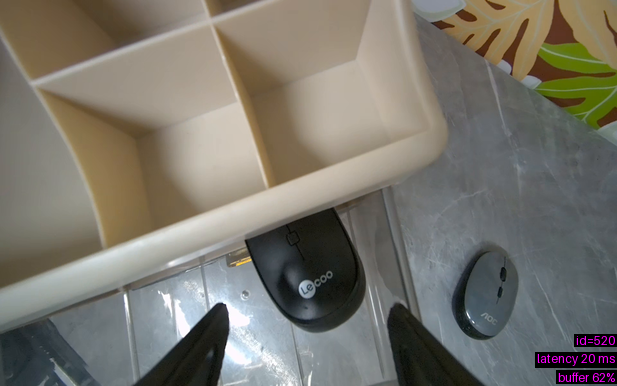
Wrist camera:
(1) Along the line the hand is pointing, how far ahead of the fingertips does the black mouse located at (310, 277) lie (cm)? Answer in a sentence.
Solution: In the gripper's forward direction, the gap from the tips to the black mouse located at (310, 277) measures 2.5 cm.
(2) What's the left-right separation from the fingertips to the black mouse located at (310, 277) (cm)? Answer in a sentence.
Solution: To be in line with the black mouse located at (310, 277), the fingertips should slide 0.1 cm right.
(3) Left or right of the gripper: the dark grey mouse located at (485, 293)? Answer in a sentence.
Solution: Measured against the claw, the dark grey mouse located at (485, 293) lies right.
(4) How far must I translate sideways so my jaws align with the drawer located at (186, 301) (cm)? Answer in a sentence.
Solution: Laterally, the drawer located at (186, 301) lies away from the gripper tips by 17.2 cm left.
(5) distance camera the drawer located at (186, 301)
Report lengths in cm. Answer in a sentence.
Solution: From the lens, the drawer located at (186, 301) is about 30.6 cm away.
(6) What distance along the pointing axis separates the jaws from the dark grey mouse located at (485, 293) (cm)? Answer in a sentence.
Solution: To be level with the dark grey mouse located at (485, 293), the gripper must still advance 12.6 cm.
